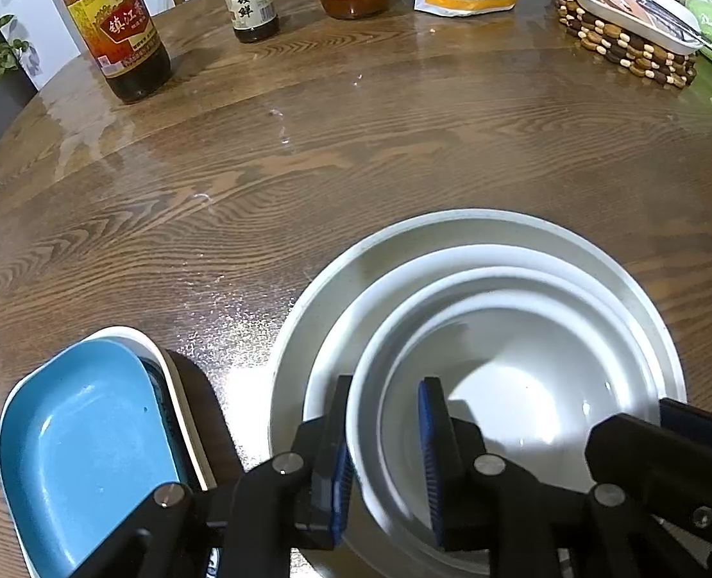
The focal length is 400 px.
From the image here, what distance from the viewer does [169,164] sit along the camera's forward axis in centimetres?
25.1

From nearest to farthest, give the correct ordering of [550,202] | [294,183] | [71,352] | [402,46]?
[71,352], [550,202], [294,183], [402,46]

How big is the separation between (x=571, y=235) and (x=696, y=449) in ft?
0.295

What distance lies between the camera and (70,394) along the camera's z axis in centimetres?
16.6

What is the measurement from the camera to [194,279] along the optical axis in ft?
0.675

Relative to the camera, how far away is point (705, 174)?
0.657 feet

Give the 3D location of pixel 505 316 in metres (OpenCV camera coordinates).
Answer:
(0.046, 0.009, 0.116)

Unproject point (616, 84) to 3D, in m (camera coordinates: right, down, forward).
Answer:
(0.217, -0.177, 0.248)

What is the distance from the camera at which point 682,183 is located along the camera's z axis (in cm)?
19.8

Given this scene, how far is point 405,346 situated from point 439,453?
1.37 inches

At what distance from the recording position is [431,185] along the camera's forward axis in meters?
0.214

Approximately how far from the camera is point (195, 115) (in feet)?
0.896

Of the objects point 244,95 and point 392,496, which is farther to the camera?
point 244,95

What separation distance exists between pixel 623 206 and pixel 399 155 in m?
0.143

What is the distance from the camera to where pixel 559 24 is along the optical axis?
29.6 centimetres

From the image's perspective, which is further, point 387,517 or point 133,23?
point 133,23

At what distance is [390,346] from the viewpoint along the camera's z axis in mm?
104

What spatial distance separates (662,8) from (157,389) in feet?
1.729

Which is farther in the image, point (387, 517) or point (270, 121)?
point (270, 121)

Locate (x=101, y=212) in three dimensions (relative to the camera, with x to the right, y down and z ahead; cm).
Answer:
(-18.9, -5.5, 24.2)

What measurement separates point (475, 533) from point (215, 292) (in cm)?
17.4

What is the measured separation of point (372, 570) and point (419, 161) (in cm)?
20.7

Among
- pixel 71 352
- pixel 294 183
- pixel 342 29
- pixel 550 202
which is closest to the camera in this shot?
pixel 71 352
